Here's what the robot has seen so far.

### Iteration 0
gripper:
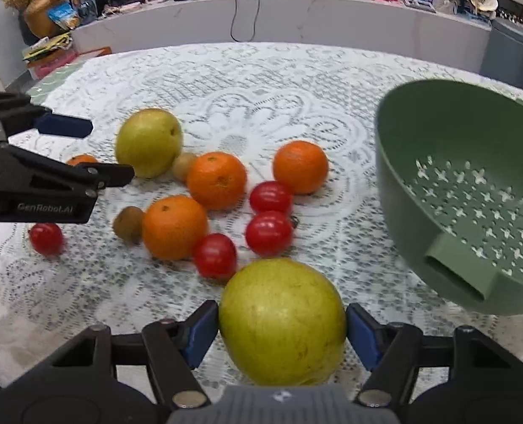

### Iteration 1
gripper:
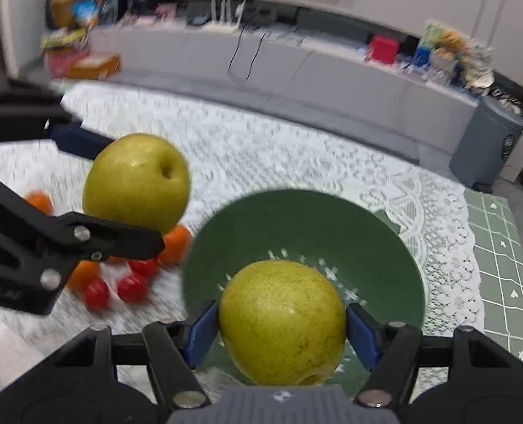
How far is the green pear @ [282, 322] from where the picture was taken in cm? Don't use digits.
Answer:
twelve centimetres
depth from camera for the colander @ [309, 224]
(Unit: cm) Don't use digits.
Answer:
thirty-two centimetres
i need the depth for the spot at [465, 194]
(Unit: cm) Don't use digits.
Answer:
forty-eight centimetres
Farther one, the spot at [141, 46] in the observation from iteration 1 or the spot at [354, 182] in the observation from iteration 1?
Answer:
the spot at [141, 46] in the observation from iteration 1
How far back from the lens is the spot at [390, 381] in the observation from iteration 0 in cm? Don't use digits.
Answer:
six centimetres
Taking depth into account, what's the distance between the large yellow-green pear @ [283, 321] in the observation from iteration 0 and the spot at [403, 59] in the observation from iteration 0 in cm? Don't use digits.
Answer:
forty-nine centimetres
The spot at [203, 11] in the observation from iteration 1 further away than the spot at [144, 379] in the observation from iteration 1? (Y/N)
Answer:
Y
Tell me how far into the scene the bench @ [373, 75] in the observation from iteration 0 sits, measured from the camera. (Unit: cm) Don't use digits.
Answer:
thirty-nine centimetres
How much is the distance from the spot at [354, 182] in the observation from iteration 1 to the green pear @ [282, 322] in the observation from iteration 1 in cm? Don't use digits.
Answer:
thirty-eight centimetres
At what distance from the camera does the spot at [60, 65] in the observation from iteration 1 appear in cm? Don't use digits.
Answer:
one hundred seventy-two centimetres
